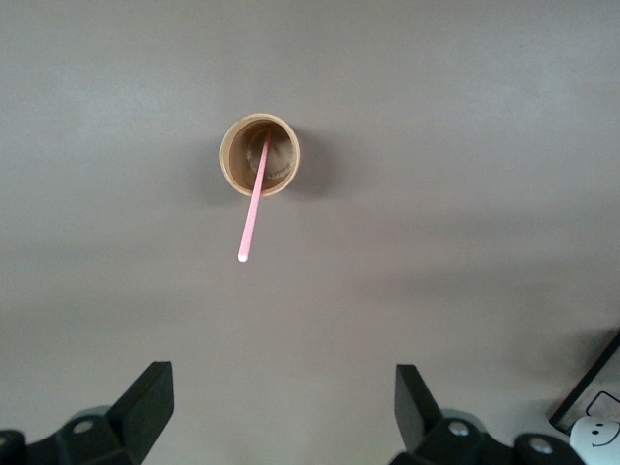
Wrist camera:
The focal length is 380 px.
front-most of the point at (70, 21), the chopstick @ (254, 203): The chopstick @ (254, 203)
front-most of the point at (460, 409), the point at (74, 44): The point at (74, 44)
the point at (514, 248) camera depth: 52.4 centimetres
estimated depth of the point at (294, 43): 46.7 centimetres
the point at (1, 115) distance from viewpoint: 49.2 centimetres
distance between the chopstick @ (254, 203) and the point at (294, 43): 23.3 centimetres
